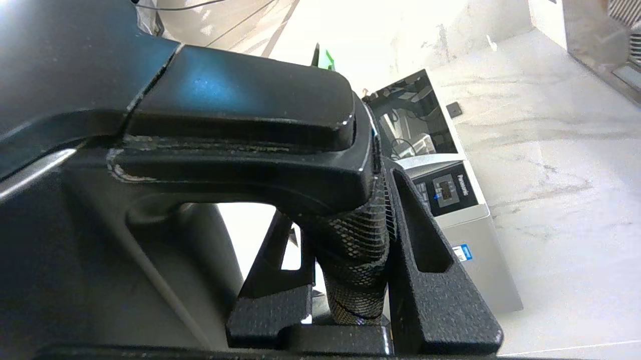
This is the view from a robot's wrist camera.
How far off is the spot at (550, 152) from whoever took this picture?
about 3.0 ft
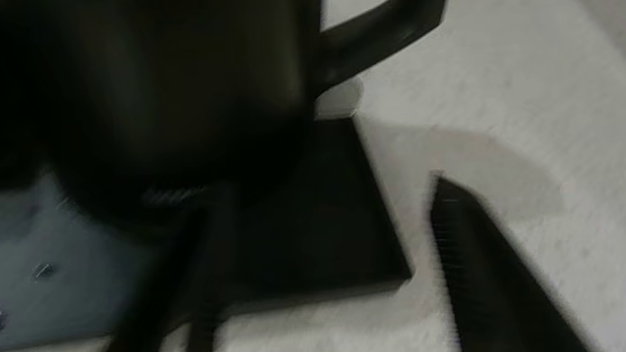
How far off is the kettle near (141, 30) from whoever took this picture?
about 0.6 ft
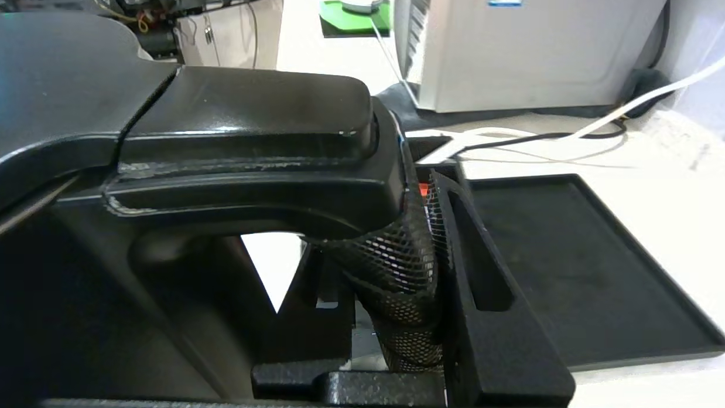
How far off is the spot at (553, 108) from whoever took this picture?
about 2.0 ft
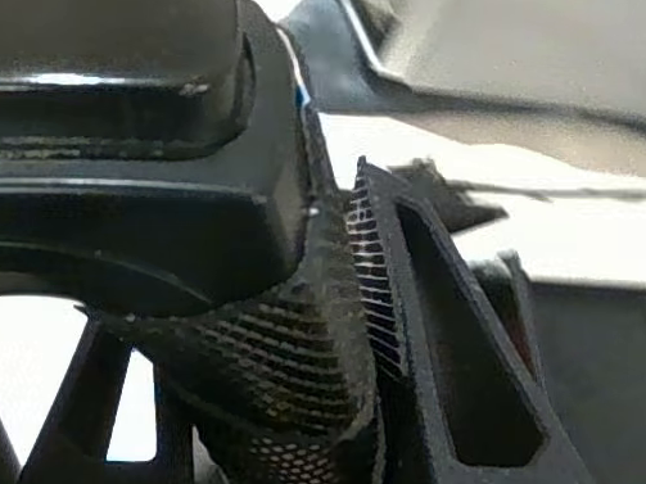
How far off is the spot at (632, 464) from whoever took this picture?
about 1.6 ft
